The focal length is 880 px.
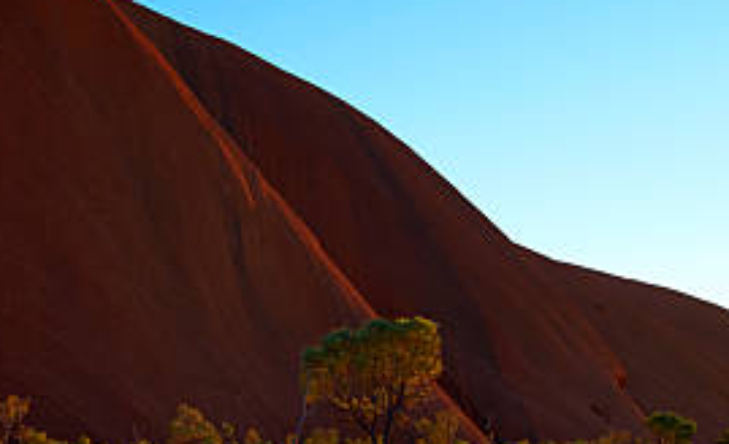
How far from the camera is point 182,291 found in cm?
7479

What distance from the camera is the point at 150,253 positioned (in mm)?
75293

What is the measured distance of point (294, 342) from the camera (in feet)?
259

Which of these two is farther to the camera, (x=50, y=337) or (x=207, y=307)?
(x=207, y=307)

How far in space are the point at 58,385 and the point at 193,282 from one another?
18534mm

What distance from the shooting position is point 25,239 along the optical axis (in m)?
67.5

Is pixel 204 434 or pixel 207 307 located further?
pixel 207 307

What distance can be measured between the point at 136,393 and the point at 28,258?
554 inches

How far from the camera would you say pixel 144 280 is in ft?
238

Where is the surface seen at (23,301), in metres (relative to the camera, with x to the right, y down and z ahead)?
(-25.68, 6.05, 63.34)

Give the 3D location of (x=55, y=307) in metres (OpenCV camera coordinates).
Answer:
(-23.64, 6.58, 64.90)

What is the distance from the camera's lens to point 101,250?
71.1 m

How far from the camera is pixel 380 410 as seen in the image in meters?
37.6

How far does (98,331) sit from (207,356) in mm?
9722

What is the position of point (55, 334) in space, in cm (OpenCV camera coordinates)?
(-2307, 847, 6330)

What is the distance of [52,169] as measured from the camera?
7366cm

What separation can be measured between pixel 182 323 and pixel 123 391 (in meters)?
10.4

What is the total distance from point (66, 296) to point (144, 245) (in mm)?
10741

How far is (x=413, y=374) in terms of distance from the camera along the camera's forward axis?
3534 centimetres

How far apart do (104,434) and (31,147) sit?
2809cm
